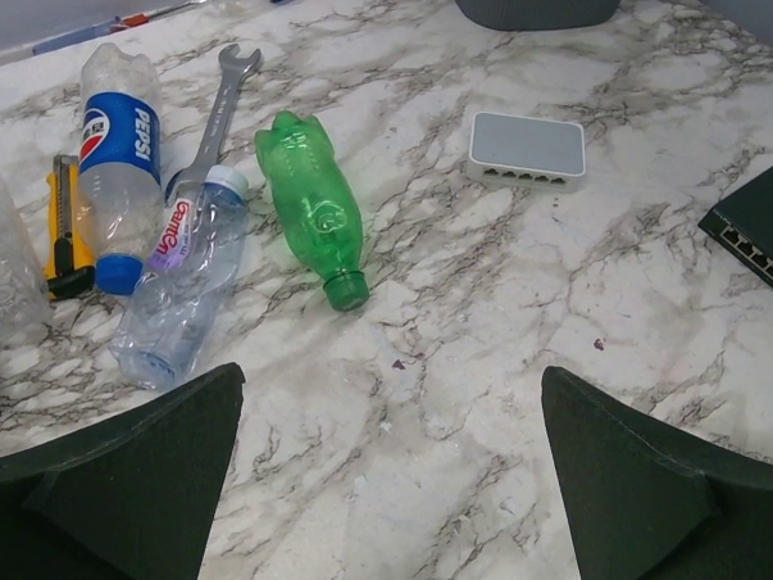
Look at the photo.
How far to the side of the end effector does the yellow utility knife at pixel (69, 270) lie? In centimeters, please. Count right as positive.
-25.2
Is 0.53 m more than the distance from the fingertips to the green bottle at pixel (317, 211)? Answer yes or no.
yes
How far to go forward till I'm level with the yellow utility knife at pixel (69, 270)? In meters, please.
0.184
